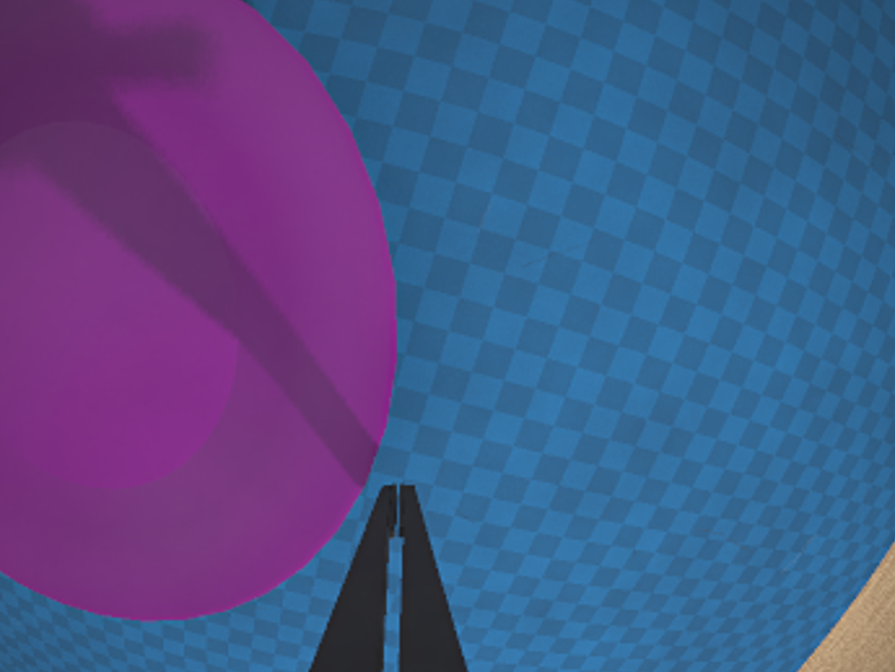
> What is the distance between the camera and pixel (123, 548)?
Around 17.9 cm
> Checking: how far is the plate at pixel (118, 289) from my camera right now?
Around 14.9 cm
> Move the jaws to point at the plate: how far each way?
Left by 8.8 cm and up by 6.0 cm
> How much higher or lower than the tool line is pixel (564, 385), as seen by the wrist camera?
Up by 2.3 cm
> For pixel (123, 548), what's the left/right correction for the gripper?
Left by 10.8 cm
